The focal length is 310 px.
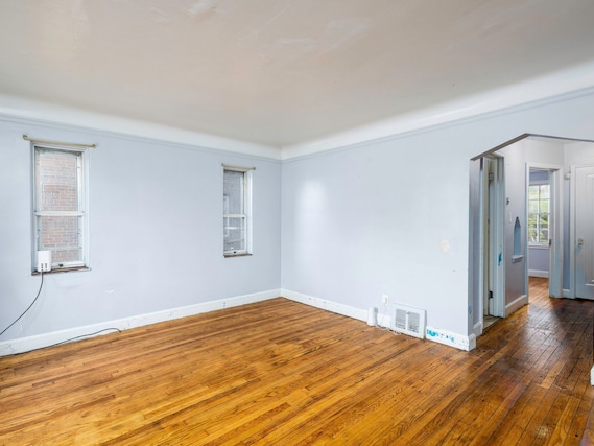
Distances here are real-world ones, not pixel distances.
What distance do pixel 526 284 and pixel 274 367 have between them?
4380 millimetres

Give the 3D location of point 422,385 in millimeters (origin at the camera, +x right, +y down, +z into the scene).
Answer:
(1015, 1323, 2574)

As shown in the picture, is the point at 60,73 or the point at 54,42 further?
the point at 60,73

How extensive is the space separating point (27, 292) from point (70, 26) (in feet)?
8.83

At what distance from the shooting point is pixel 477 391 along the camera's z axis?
2.50 m

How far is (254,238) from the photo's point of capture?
5097 mm

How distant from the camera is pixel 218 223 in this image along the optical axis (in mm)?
4639

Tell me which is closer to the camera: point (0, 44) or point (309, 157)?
point (0, 44)

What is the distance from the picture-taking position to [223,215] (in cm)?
476

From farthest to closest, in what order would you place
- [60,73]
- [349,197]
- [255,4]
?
[349,197] → [60,73] → [255,4]

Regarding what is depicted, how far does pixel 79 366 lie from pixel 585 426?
3.97 m

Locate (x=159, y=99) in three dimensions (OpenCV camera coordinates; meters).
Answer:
(-1.41, -1.26, 3.19)

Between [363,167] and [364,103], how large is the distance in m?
1.04

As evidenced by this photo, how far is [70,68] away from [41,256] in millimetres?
1928

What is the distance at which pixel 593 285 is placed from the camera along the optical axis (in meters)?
5.09

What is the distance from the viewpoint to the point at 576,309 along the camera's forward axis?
467cm

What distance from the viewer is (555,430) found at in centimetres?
204

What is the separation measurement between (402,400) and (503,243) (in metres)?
3.05

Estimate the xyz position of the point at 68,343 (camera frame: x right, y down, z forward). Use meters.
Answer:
(-2.50, 1.31, 3.39)

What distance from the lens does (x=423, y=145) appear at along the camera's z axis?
3.56 meters

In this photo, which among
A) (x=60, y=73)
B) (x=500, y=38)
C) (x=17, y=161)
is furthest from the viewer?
(x=17, y=161)

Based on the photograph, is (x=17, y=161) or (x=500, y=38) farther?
(x=17, y=161)

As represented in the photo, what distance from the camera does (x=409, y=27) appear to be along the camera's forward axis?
1958 mm
